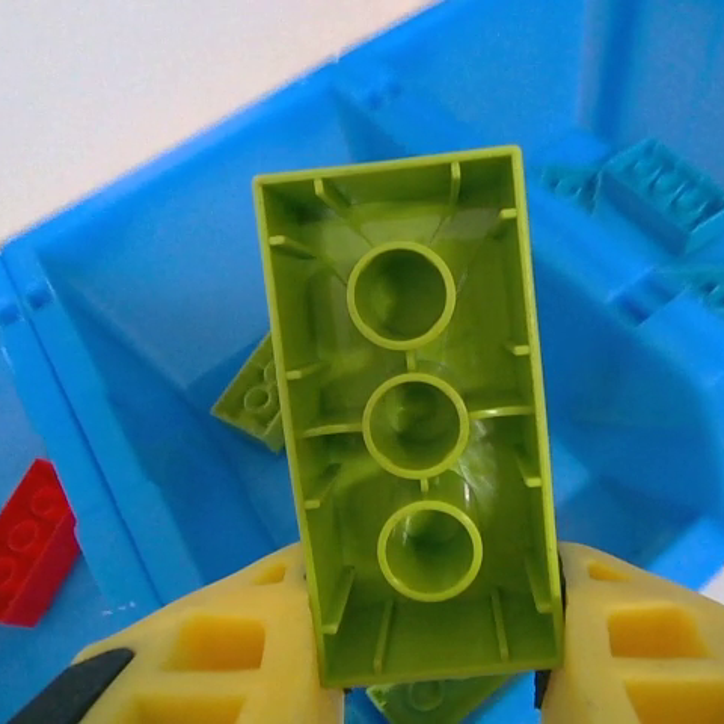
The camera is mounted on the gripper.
**Question:** Toward the lime green lego located at <409, 408>: does the blue tray located at <676, 436> go closer to the camera or farther from the camera?
**Answer:** Closer

**Question:** To place the blue tray located at <676, 436> at the lime green lego located at <409, 408>, which direction across the image would it travel, left or right?
**Answer:** Left

